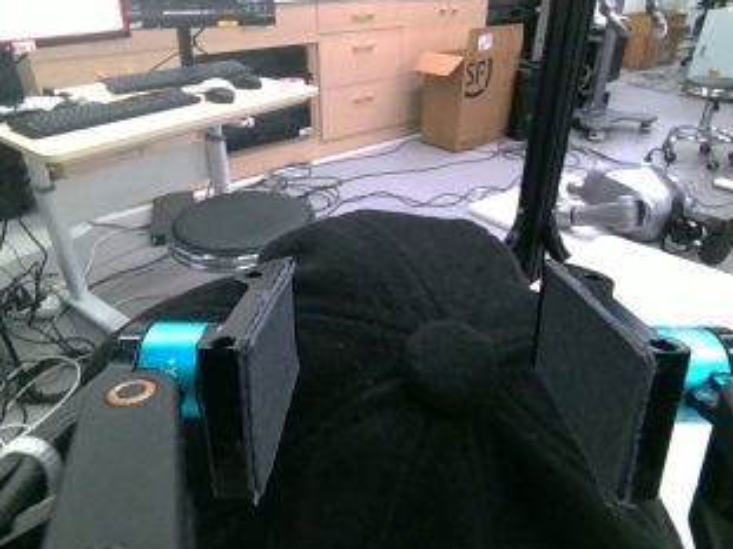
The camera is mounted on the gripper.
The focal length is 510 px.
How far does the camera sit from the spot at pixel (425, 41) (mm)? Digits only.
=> 2931
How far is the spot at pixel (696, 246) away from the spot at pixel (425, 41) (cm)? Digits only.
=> 187.1
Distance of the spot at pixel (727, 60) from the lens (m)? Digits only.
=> 3.717
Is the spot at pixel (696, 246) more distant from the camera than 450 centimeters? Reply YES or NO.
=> NO
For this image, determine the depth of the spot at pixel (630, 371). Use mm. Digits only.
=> 72
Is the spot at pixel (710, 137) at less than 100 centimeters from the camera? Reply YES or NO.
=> NO
